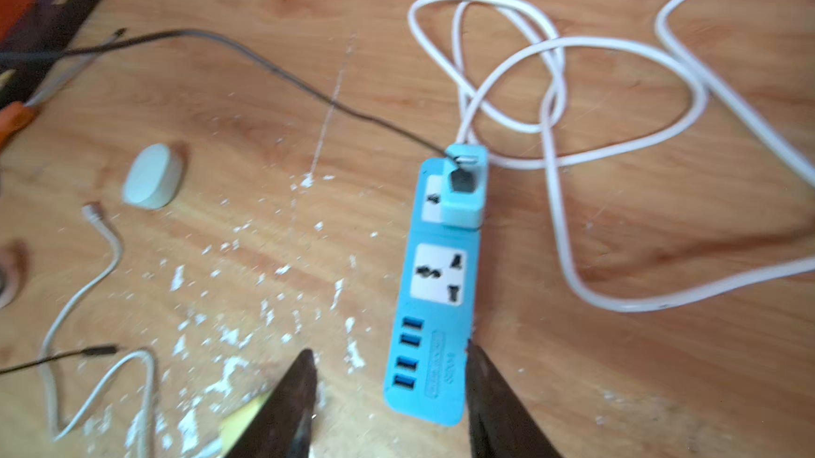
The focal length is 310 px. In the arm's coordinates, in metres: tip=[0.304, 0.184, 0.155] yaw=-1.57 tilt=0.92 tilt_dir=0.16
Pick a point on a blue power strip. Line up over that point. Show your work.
Blue power strip: at (434, 312)
Going straight down, the gripper lands at: (429, 354)
Gap right in the image ~ 0.004 m
Gap up in the image ~ 0.023 m
Image right, in the arm's axes = (cos(yaw), sin(yaw)) = (cos(-1.57), sin(-1.57)) = (0.001, -1.000)
Image up, in the arm's axes = (-sin(yaw), cos(yaw)) = (1.000, 0.001)
Move = gap right * image right + gap up * image up = 0.004 * (0.001, -1.000) + 0.023 * (1.000, 0.001) = (0.023, -0.004) m
Target = tip + move = (0.304, 0.184) + (0.023, -0.004) = (0.327, 0.180) m
Distance to move = sqrt(0.023**2 + (-0.004)**2) = 0.023 m
Already lined up (within 0.02 m)? 0.023 >= 0.02, so no
